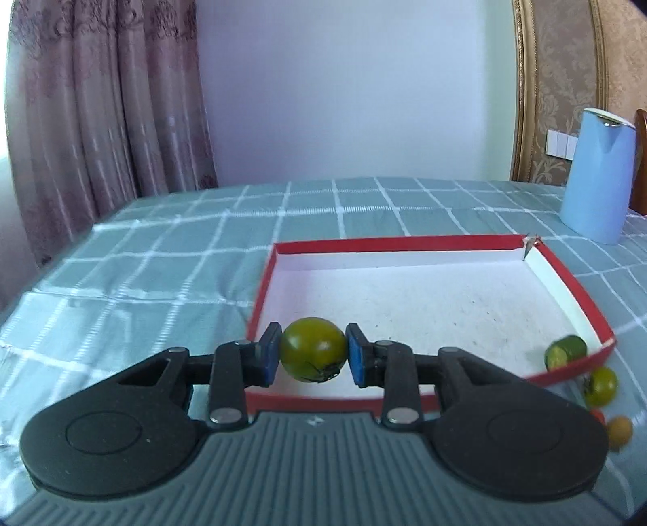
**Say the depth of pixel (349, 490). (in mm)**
~40 mm.

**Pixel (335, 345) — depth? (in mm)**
~128 mm.

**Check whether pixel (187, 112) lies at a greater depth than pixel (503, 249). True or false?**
True.

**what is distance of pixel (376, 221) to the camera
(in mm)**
~427 mm.

